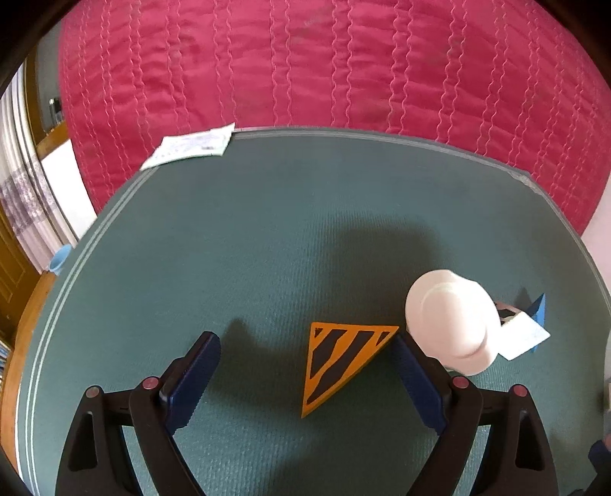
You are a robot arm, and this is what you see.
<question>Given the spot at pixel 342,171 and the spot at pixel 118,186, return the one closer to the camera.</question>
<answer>spot at pixel 342,171</answer>
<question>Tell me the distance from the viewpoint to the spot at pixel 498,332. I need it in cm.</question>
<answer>9.7</answer>
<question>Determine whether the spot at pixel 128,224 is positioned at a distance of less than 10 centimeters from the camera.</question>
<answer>Nope</answer>
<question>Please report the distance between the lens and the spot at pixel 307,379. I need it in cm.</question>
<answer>8.4</answer>
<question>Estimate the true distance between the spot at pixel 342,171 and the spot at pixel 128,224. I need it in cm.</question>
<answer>24.3</answer>
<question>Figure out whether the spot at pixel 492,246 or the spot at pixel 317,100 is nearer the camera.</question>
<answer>spot at pixel 492,246</answer>
